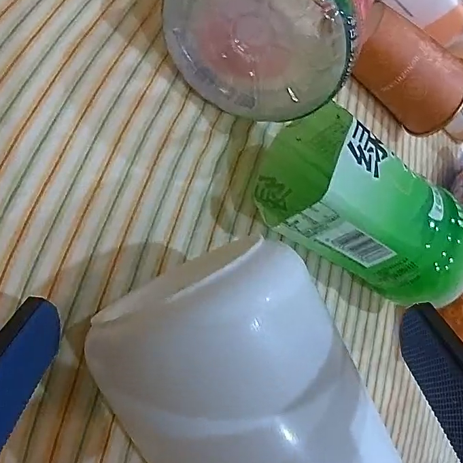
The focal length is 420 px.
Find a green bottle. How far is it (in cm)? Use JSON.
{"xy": [332, 189], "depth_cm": 15.0}
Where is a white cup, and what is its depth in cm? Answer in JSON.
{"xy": [227, 370], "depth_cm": 9.0}
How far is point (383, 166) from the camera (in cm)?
16.2
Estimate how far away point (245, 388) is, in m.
0.090
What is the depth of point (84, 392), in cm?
12.5
